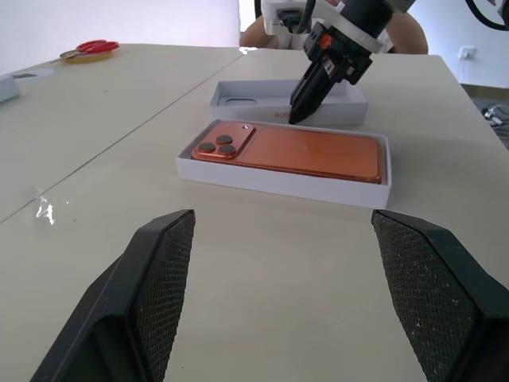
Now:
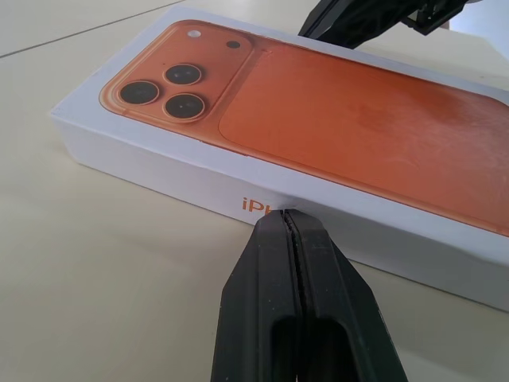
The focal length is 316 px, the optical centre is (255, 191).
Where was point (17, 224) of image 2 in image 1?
[171, 194]
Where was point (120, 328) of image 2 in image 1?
[222, 220]
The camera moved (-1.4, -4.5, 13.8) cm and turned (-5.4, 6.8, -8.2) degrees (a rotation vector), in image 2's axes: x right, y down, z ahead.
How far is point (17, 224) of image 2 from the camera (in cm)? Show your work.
In image 1: (171, 194)
Lens distortion: small
With the camera's turn undone = (171, 194) rotated by (5.4, -6.8, 8.2) degrees = (131, 148)
Disparity in x = 131 - 17 = 114 px
Pixels from centre = 131 - 255 = -124 px
Depth = (focal length · move right - pixels from centre · move ahead) / disparity = (316 · (-1.4) - (-124) · 13.8) / 114 = (-442.4 - (-1711.2)) / 114 = 1268.8 / 114 = 11.1 cm
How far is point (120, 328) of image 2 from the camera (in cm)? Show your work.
In image 1: (222, 220)
Lens distortion: small
With the camera's turn undone = (222, 220) rotated by (5.4, -6.8, 8.2) degrees = (182, 183)
Disparity in y = 183 - 328 = -145 px
Pixels from centre = 183 - 191 = -8 px
Depth = (focal length · move down - pixels from centre · move ahead) / disparity = (316 · (-4.5) - (-8) · 13.8) / (-145) = (-1422 - (-110.4)) / (-145) = -1311.6 / (-145) = 9.0 cm
